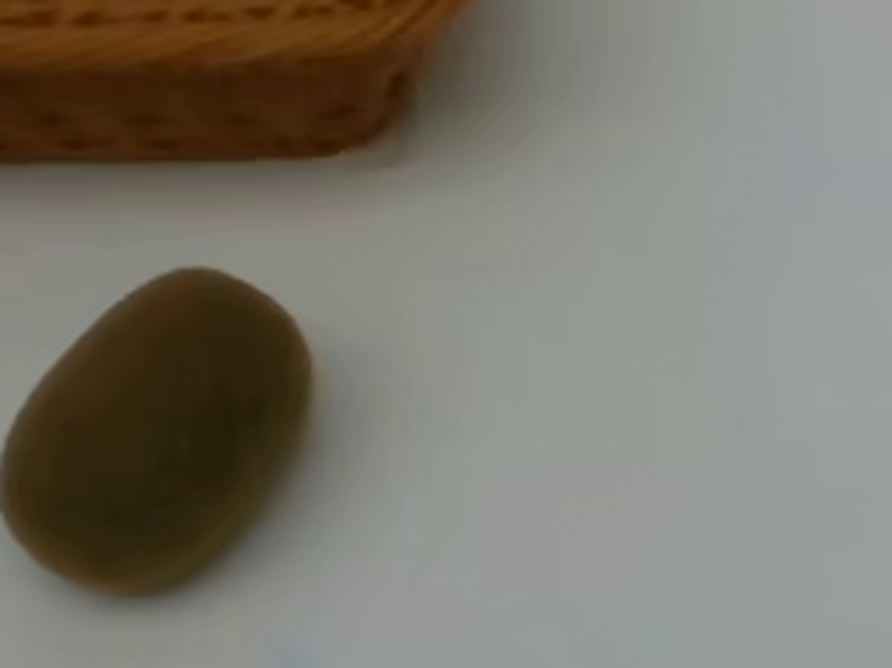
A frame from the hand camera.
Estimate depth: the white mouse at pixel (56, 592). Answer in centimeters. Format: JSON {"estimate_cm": null}
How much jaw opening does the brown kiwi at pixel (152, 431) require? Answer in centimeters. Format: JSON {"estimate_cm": 8}
